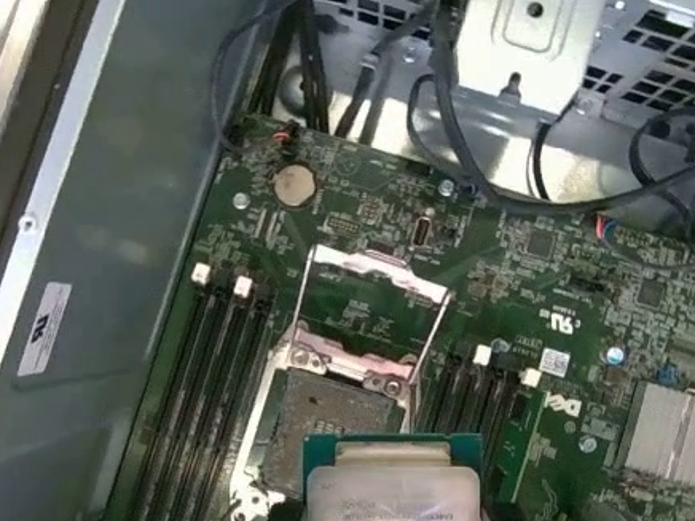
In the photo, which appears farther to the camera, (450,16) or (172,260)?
(172,260)

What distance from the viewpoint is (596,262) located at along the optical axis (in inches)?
12.04

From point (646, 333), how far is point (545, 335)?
0.049m

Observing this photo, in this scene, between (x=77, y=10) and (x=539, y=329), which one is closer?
(x=77, y=10)

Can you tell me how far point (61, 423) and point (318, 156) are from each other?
166 millimetres

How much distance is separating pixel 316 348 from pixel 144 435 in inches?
3.70

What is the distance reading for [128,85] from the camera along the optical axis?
0.190 metres

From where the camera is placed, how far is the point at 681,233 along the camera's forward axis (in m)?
0.313

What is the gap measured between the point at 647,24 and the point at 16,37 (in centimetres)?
31.3

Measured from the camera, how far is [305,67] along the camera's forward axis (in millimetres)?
327

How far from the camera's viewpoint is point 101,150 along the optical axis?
0.610ft

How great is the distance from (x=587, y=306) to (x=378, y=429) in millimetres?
117

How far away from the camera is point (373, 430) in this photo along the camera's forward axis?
0.973 ft

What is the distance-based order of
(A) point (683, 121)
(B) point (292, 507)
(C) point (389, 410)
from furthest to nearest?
(A) point (683, 121) → (C) point (389, 410) → (B) point (292, 507)

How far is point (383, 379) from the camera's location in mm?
298

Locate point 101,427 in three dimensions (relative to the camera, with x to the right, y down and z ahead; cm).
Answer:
(-10.7, 7.3, 27.4)

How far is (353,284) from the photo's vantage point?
1.010 ft

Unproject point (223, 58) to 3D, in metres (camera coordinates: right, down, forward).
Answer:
(-0.054, -0.088, 0.280)

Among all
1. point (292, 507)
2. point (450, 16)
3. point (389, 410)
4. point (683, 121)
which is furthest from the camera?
point (683, 121)

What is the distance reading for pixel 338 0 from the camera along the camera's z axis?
0.313 m

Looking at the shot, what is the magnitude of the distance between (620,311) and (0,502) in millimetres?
270

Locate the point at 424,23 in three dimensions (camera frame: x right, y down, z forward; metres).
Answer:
(0.037, -0.112, 0.302)

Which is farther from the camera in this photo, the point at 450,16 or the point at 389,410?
the point at 389,410
